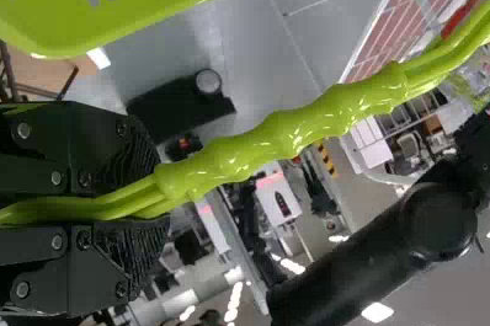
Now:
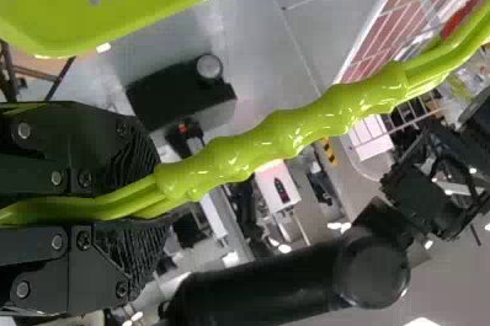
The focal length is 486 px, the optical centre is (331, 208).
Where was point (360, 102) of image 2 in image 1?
moved
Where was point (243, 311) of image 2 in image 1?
moved
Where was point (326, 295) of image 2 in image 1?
moved
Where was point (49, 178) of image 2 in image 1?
on the gripper
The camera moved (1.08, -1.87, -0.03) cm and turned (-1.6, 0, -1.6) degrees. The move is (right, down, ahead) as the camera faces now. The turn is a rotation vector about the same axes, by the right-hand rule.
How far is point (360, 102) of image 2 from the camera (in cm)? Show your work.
In image 1: it moved, so can't triangulate
Estimated depth ≈ 16.2 cm
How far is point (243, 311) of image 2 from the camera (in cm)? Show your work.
In image 1: it moved, so can't triangulate
Estimated depth ≈ 47.6 cm
